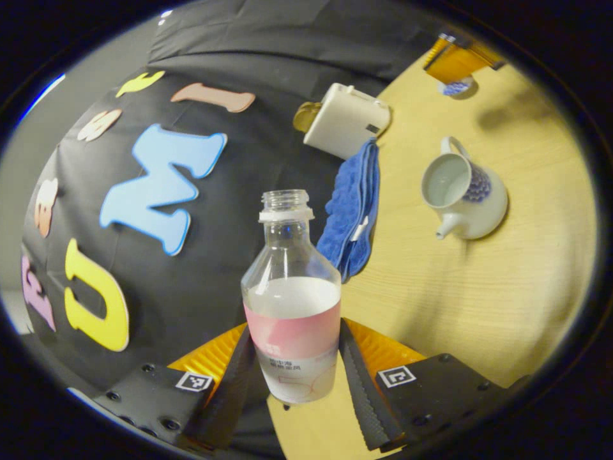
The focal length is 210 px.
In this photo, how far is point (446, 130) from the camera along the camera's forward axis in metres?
0.237

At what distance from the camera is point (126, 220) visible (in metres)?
0.399

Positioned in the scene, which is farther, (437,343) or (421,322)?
(421,322)

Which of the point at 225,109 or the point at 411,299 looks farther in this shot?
the point at 225,109

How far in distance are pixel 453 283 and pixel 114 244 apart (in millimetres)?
722

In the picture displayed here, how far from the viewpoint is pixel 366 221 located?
377 mm

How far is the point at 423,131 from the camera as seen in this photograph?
0.298 meters

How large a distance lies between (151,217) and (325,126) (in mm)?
527

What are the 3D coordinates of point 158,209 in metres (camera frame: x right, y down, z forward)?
(-0.389, -0.065, 0.435)

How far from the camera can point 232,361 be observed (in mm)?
80

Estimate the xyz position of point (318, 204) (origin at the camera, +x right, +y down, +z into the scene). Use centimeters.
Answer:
(3.6, -8.0, 56.9)

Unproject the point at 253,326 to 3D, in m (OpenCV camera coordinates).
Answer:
(-0.030, 0.064, 0.104)

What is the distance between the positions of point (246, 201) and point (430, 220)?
1.400 ft

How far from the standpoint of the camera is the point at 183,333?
40.0 cm

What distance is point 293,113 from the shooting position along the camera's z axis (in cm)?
60.3

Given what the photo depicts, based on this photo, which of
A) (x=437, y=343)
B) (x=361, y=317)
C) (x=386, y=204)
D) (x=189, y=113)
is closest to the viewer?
(x=437, y=343)

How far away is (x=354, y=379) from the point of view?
7.3cm

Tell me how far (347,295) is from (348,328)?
260mm

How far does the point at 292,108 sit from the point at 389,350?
77.0 centimetres

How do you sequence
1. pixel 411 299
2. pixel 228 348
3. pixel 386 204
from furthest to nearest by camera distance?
pixel 386 204, pixel 411 299, pixel 228 348

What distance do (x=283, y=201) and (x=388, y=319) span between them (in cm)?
24.4

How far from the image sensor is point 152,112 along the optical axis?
17.96 inches

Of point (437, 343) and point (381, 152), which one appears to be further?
point (381, 152)
